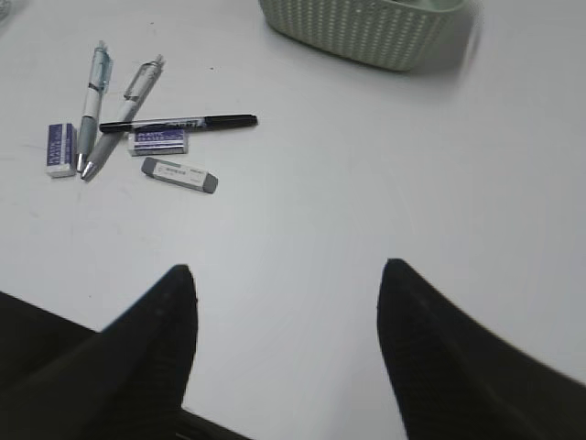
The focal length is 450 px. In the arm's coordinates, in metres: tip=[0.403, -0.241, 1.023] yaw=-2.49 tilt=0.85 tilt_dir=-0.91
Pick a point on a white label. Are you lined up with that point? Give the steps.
White label: pixel (179, 173)
Where the gripper would land if lowered vertically: (288, 366)
Offset right in the picture ≈ -0.093 m
Offset up in the picture ≈ 0.157 m
Picture right, in the arm's axes = (cos(yaw), sin(yaw)) = (cos(-2.49), sin(-2.49)) = (-0.795, -0.606)
Picture up, in the arm's axes = (-sin(yaw), cos(yaw)) = (0.606, -0.795)
Move = offset right × picture right + offset up × picture up = -0.093 × (-0.795, -0.606) + 0.157 × (0.606, -0.795) = (0.169, -0.068) m
Goal = tip + move = (0.403, -0.241) + (0.169, -0.068) = (0.572, -0.309) m
Distance to move = √(0.169² + (-0.068)²) = 0.182 m
Lined up (within 0.02 m)? 0.182 ≥ 0.02, so no
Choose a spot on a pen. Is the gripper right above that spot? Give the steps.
Pen: pixel (101, 71)
Where the gripper would land if lowered vertically: (288, 366)
Offset right in the picture ≈ -0.177 m
Offset up in the picture ≈ 0.267 m
Picture right, in the arm's axes = (cos(yaw), sin(yaw)) = (cos(-2.49), sin(-2.49)) = (-0.795, -0.606)
Picture up, in the arm's axes = (-sin(yaw), cos(yaw)) = (0.606, -0.795)
Move = offset right × picture right + offset up × picture up = -0.177 × (-0.795, -0.606) + 0.267 × (0.606, -0.795) = (0.303, -0.105) m
Goal = tip + move = (0.403, -0.241) + (0.303, -0.105) = (0.706, -0.346) m
Distance to move = √(0.303² + (-0.105)²) = 0.321 m
Lined up (within 0.02 m)? 0.321 ≥ 0.02, so no
